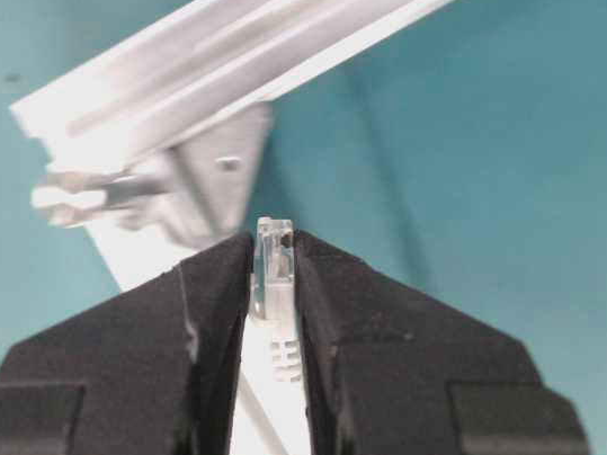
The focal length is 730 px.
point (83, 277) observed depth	23.2 cm
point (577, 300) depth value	23.3 cm
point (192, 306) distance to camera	9.6 cm
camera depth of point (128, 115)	17.7 cm
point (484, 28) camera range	21.6 cm
